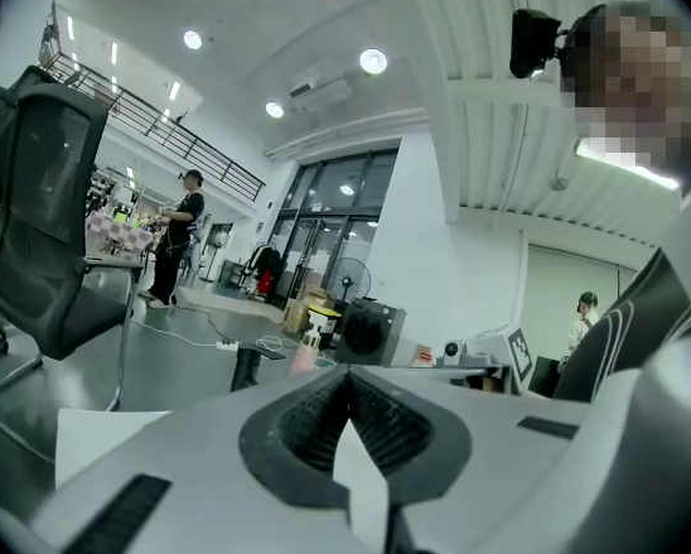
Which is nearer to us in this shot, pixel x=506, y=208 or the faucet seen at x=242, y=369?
Pixel x=506, y=208 and the faucet seen at x=242, y=369 differ in depth, and the closer of them is the faucet seen at x=242, y=369.
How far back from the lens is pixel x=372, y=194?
Pixel x=372, y=194 appears at a camera distance of 4.14 m.
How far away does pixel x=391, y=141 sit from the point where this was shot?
The distance from the camera to pixel x=391, y=141 comes out to 3.82 m.
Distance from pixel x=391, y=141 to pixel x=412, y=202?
The actual distance between pixel x=412, y=202 and pixel x=391, y=141 is close to 1.96 m.
